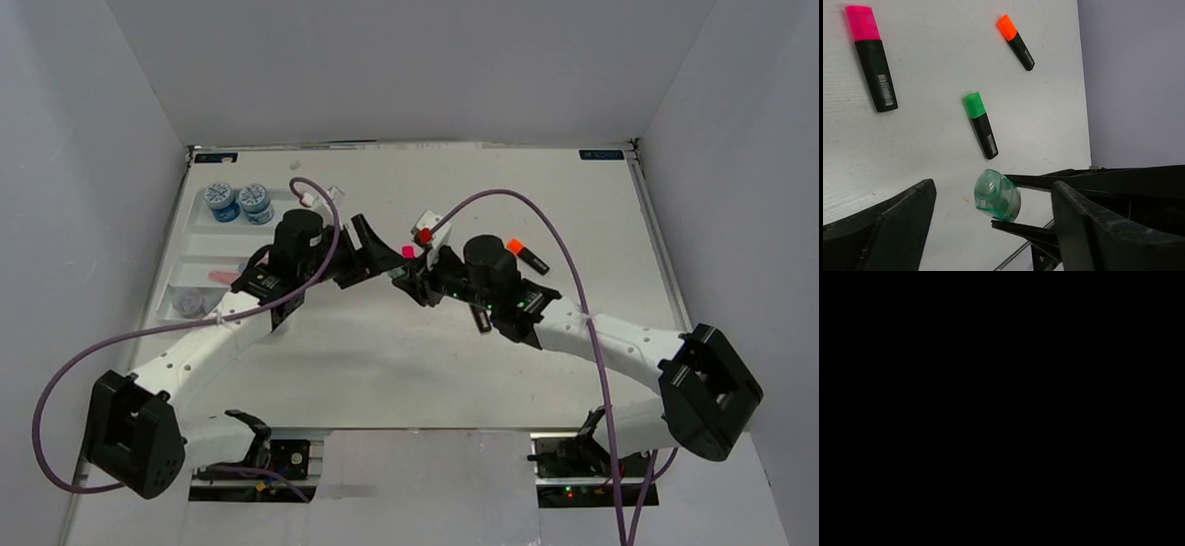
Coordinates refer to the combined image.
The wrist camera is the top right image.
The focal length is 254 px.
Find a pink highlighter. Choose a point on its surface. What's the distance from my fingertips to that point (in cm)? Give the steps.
Where the fingertips would meet: at (992, 185), depth ≈ 14.9 cm
Pink highlighter: at (871, 57), depth ≈ 25.9 cm
Ahead = object depth − fingertip depth = 25.9 − 14.9 = 11.0 cm
Right of the fingertips ≈ -12.9 cm
Down from the fingertips ≈ -12.0 cm
Straight-line distance = √(ahead² + right² + down²) = √(11.0² + (-12.9)² + (-12.0)²) = 20.8 cm
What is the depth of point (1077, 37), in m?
0.63
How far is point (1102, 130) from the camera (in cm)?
73.0
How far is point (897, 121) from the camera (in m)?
0.30
